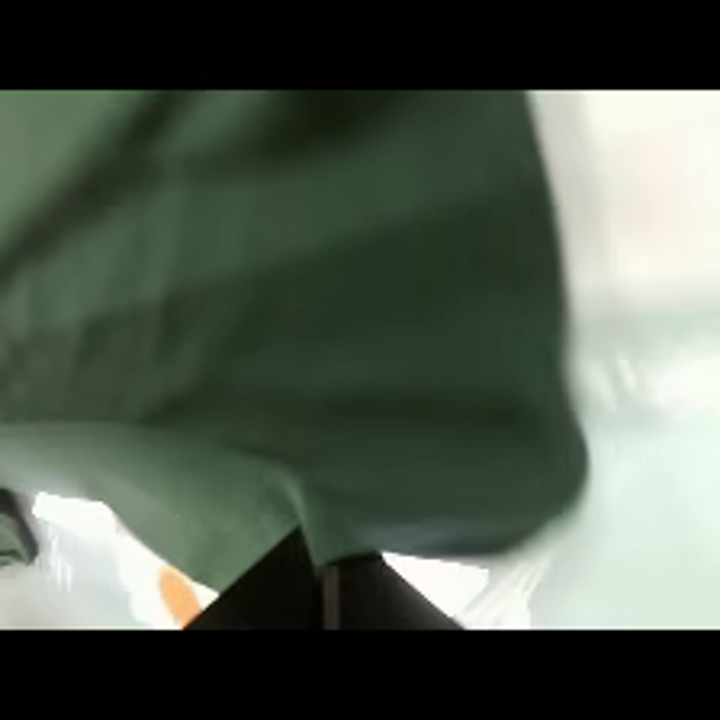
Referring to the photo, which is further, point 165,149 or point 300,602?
point 165,149

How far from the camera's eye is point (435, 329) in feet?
0.751

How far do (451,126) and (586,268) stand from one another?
0.172 feet

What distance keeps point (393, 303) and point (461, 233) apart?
34mm

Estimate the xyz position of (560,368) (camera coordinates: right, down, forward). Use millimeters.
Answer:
(70, -9, 208)

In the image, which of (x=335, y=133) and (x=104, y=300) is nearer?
(x=335, y=133)

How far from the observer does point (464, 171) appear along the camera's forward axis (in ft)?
0.663

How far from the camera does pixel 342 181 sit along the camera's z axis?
22.8 cm

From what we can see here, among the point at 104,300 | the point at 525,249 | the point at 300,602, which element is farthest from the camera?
the point at 104,300

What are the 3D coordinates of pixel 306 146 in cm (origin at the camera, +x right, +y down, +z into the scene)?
(-0.2, -7.9, 23.0)

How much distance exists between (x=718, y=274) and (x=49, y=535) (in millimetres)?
432

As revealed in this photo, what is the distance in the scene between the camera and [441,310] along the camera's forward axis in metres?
0.225

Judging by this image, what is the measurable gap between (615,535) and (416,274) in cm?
9.7

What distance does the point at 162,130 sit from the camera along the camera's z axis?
26.8cm

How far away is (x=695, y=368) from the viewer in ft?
0.599

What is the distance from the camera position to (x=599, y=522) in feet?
0.713

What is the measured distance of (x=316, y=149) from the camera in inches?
9.01

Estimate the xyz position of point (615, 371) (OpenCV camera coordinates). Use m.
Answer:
(0.081, -0.008, 0.197)

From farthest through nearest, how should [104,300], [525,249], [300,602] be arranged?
[104,300], [525,249], [300,602]

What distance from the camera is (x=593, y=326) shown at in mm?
196

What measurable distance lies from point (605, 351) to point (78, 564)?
38.4 cm

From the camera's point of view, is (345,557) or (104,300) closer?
(345,557)

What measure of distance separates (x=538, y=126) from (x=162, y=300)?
17.3 cm
